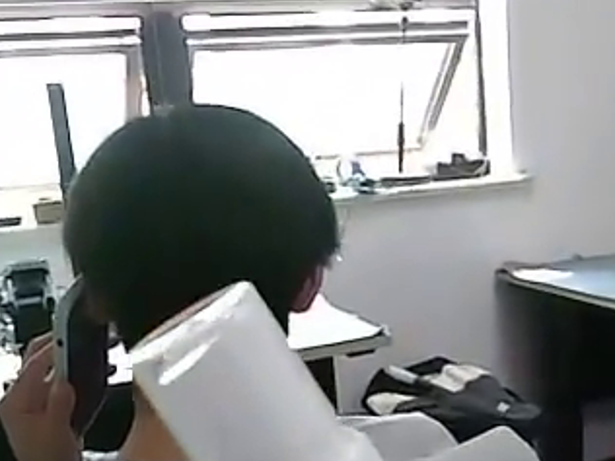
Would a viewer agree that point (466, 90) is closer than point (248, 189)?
No

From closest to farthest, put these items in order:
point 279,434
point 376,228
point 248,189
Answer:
point 279,434, point 248,189, point 376,228

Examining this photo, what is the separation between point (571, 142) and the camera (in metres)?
2.419

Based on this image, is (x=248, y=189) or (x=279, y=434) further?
(x=248, y=189)

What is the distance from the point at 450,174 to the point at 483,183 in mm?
93

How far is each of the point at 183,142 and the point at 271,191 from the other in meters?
0.066

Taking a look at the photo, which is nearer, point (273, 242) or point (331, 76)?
point (273, 242)

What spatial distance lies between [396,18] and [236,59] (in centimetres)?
42.6

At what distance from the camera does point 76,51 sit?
7.022ft

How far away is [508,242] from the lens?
94.84 inches

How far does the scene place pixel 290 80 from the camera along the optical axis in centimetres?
229.1

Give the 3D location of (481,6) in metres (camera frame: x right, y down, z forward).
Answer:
(0.451, -0.574, 2.334)

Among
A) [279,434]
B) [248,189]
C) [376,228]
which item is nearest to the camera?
[279,434]

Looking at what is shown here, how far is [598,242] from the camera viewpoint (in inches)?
97.14

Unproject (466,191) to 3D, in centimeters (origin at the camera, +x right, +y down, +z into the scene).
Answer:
(42.6, -10.4, 236.4)

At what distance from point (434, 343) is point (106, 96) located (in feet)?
3.476

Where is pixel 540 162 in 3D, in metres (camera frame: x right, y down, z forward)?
(0.634, -0.184, 2.406)

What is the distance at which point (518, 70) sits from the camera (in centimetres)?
236.1

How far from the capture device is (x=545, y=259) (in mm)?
2438

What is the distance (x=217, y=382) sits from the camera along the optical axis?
0.114 m

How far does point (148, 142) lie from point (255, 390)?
0.508 metres

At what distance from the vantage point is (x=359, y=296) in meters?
2.309

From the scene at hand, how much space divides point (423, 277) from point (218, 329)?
226.5cm
